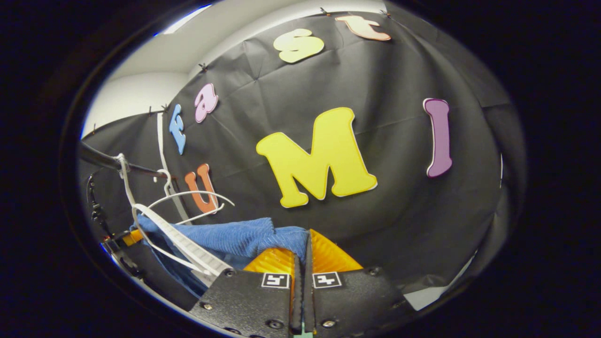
### how far away is the point at (322, 195) from the camera in this shot
In cm, please. Just the number.
49.7

### What's the camera's distance to the point at (210, 99), in cm? Just the number.
60.0

### Find the depth of the point at (327, 228). In cm, please. Just the number.
52.2

### What's the as-the-crow-flies distance from the point at (221, 155) to the point at (211, 74), in cm? Just the number.
58.9

### Work out how much farther the point at (221, 155) lies from the camera than the point at (319, 216) does. In cm, please. Just the number.
10.3

